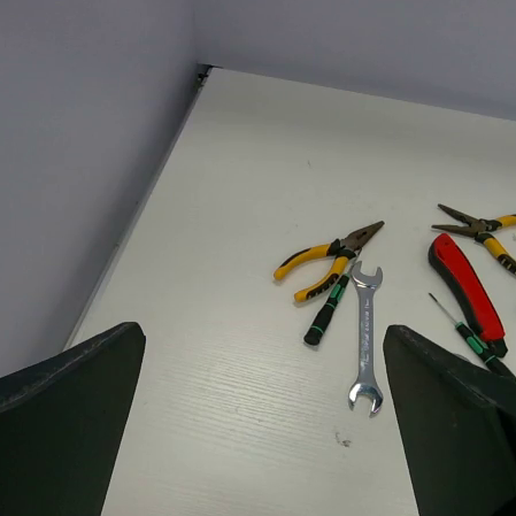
(1) Coming at the wrench at (x=366, y=386) from the side opposite the gripper: is that from the left or right in the image?
Solution: right
(2) Which appears later when sweeping across the photo from left to right, the wrench at (x=366, y=386) or the screwdriver at (x=477, y=343)?
Solution: the screwdriver
(3) Is the gripper's right side, from the camera's view, the side facing the screwdriver at (x=477, y=343)?
Solution: yes
